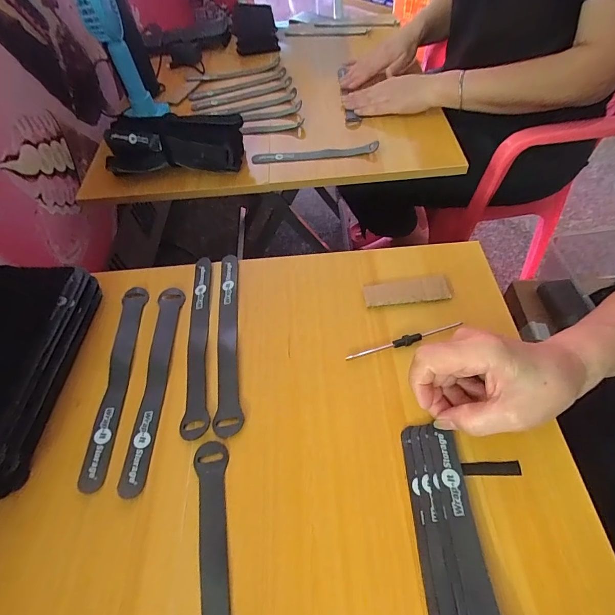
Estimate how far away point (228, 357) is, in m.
0.345
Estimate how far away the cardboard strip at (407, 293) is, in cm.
35.6
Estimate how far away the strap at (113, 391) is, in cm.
33.1
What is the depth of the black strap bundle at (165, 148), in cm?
53.1
